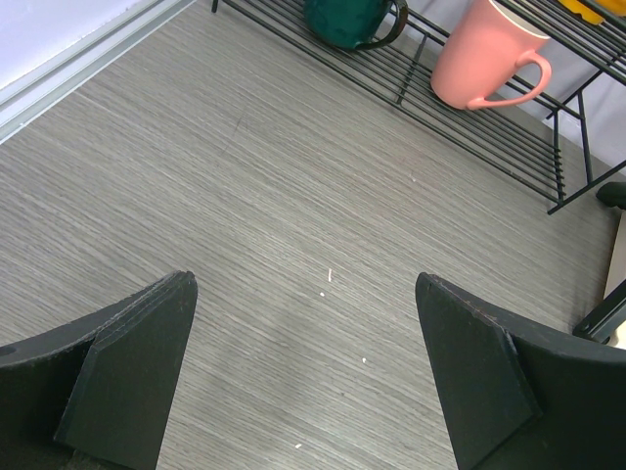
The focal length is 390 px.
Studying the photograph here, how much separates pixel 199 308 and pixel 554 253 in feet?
1.154

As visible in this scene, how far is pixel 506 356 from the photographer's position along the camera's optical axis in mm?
87

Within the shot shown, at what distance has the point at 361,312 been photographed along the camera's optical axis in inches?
11.31

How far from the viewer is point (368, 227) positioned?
32.6cm

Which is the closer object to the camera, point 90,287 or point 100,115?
point 90,287

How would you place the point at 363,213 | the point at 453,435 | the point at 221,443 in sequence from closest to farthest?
the point at 453,435, the point at 221,443, the point at 363,213

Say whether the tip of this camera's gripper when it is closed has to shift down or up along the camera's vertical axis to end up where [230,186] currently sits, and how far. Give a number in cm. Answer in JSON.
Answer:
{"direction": "up", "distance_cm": 5.8}

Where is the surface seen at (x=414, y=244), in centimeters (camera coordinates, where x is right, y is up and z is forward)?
(8.7, -0.6, 33.4)

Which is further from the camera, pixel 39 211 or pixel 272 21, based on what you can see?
pixel 272 21

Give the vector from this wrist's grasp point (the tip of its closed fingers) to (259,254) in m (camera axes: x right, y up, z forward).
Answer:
(-0.036, 0.006, 0.132)

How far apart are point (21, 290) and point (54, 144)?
107 millimetres

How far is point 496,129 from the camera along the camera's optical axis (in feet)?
1.489

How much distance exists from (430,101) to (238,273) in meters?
0.306

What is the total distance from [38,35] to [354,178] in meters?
0.273

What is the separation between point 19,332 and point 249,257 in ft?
0.461

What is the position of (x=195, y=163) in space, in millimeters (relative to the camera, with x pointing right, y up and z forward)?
(-92, 57, 298)

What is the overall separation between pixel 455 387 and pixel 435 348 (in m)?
0.018

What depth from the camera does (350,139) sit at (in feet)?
1.202

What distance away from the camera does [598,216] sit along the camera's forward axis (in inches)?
17.56

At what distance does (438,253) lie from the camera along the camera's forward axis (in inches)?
13.34

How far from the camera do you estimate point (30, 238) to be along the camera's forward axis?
23.4 centimetres

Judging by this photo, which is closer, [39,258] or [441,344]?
[441,344]

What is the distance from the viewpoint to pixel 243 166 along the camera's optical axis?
0.311 meters

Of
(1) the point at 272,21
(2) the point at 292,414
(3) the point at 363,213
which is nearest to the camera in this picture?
(2) the point at 292,414

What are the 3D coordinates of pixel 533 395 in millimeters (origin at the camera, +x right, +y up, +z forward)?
(45, -32, 77)

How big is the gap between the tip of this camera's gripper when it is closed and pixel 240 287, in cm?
12.6

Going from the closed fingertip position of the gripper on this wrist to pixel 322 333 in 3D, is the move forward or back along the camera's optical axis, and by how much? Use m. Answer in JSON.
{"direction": "forward", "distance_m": 0.121}
